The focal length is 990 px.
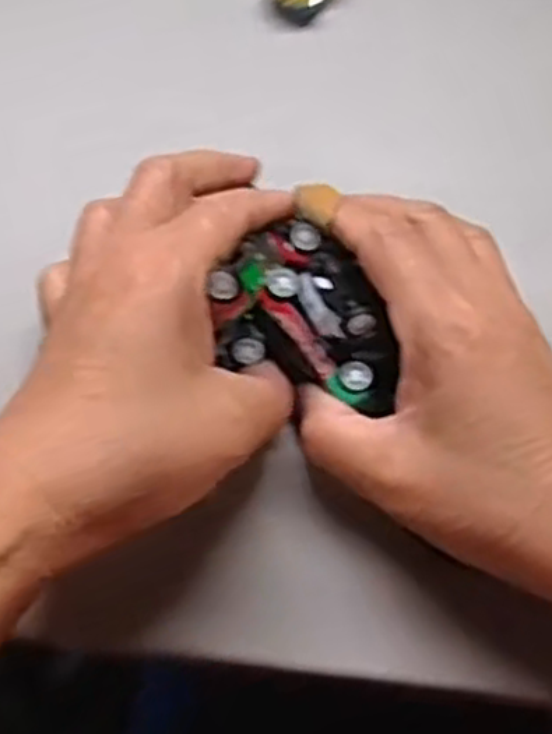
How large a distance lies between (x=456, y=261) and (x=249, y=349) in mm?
74

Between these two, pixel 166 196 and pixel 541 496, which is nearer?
pixel 541 496

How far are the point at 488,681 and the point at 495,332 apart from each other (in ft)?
0.368

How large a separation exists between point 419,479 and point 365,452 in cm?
2.1

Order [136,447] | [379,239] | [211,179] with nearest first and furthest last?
[136,447], [379,239], [211,179]

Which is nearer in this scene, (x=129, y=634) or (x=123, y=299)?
(x=123, y=299)

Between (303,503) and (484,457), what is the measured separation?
0.080m

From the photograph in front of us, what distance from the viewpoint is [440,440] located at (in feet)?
0.977

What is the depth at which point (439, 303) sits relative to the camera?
30.0cm

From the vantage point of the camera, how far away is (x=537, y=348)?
0.305 m

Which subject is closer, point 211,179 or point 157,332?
point 157,332

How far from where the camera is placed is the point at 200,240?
304 mm

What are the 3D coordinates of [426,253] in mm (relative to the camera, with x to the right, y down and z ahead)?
(48, -36, 314)

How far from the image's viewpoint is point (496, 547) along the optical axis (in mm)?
290

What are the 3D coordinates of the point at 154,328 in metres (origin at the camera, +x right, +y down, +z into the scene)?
(-0.035, -0.011, 0.289)

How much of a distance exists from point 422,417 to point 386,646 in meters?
0.079

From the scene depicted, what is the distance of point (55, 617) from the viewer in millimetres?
328

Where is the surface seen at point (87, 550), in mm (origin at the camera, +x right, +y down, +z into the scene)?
(-50, 48, 277)

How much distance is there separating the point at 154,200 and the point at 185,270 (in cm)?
3.8

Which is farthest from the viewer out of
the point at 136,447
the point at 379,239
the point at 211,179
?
the point at 211,179

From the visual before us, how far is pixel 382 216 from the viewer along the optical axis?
32.5cm

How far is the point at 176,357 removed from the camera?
292 millimetres

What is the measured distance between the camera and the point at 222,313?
12.23 inches
